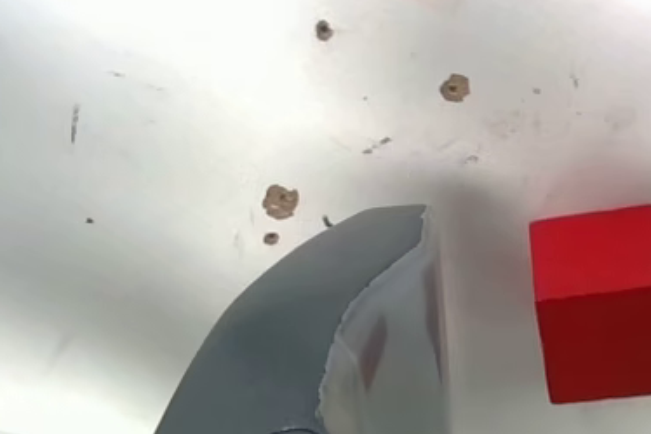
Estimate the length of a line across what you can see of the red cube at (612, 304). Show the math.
Real span ≈ 5.5 cm
Edges: (603, 211), (622, 398)
Span in pixels = √((622 - 603)² + (398 - 211)²) = 188 px
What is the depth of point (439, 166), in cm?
20.1
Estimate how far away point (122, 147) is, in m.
0.20
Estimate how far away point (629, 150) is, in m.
0.20
